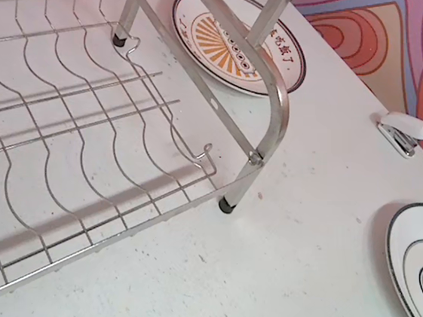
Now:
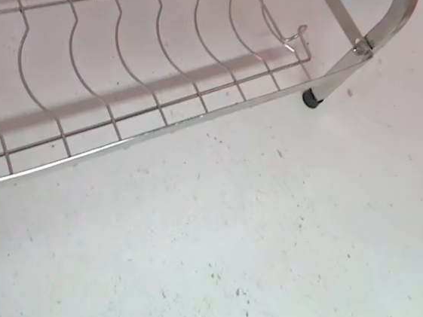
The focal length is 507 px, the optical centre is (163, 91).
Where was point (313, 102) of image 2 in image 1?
[227, 207]
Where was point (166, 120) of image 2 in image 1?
[91, 241]
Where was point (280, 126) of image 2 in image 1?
[199, 233]
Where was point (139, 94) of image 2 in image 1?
[68, 222]
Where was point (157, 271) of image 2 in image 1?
out of view
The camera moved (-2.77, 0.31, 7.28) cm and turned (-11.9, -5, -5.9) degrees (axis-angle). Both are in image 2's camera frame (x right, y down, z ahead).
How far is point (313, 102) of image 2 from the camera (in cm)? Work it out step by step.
Same point in image 1: (227, 207)
Lens distortion: small, but non-square pixels can throw off triangulation
Depth ≈ 44.1 cm
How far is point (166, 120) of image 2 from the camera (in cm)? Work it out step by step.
Same point in image 1: (91, 241)
Lens distortion: small, but non-square pixels can throw off triangulation
Depth ≈ 38.7 cm
